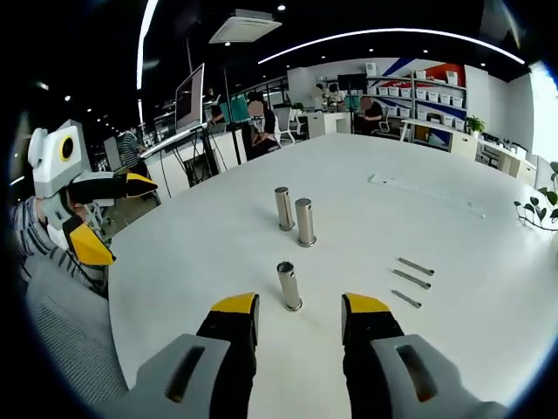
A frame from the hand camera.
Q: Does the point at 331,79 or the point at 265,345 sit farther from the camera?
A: The point at 331,79
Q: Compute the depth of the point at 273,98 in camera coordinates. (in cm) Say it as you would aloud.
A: Five hundred twenty-eight centimetres
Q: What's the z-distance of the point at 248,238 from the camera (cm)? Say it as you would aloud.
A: Twenty-eight centimetres
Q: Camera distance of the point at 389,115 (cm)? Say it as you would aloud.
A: Three hundred ninety-four centimetres
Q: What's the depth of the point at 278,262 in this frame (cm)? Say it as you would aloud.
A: Twenty-three centimetres
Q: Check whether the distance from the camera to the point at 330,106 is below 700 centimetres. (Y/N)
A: Y
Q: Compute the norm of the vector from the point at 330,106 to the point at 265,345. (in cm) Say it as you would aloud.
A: Four hundred eighty centimetres
